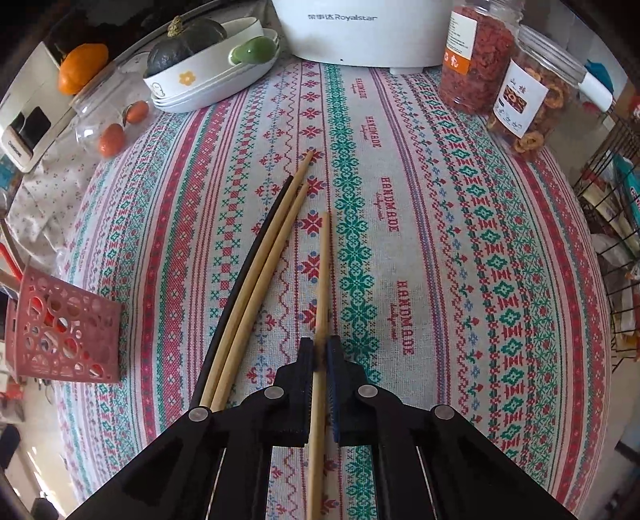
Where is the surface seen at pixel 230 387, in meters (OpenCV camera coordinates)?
(-0.051, 0.059, 0.123)

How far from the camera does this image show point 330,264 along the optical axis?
13.9 cm

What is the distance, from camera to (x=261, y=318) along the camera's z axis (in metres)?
0.135

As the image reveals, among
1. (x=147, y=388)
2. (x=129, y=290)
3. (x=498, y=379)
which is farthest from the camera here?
(x=129, y=290)

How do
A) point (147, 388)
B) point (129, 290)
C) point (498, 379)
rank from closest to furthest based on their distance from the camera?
point (498, 379), point (147, 388), point (129, 290)

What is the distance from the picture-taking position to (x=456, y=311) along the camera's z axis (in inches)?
4.76

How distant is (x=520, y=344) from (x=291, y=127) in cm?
22.7

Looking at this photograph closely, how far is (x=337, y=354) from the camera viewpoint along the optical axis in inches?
4.17

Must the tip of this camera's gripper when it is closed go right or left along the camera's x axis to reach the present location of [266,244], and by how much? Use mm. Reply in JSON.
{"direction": "left", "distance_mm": 34}

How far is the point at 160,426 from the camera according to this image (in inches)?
4.79

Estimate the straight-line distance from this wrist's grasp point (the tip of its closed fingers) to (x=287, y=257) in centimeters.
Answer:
5.6

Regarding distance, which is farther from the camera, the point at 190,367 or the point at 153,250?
the point at 153,250

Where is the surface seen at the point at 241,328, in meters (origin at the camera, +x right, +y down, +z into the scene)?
(-0.044, 0.026, 0.129)

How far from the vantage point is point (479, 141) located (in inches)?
5.94

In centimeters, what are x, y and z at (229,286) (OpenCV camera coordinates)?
(-5.6, 0.3, 14.3)

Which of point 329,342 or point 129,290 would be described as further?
point 129,290

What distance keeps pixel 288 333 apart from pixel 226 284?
1.98 inches

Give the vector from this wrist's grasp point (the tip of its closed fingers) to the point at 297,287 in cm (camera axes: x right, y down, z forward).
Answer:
(-1.5, -3.3, 0.8)

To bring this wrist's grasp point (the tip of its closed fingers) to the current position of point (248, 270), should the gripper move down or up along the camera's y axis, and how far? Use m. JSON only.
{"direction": "up", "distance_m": 0.043}

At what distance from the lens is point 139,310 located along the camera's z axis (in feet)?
0.487

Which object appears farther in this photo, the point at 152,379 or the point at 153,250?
the point at 153,250

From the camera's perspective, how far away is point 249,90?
8.04 inches

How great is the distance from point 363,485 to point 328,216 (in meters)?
0.160

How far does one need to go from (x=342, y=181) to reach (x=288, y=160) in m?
0.046

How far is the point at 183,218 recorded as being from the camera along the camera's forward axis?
0.163 meters

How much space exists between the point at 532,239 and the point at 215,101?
31.8cm

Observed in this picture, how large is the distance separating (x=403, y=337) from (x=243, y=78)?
275 mm
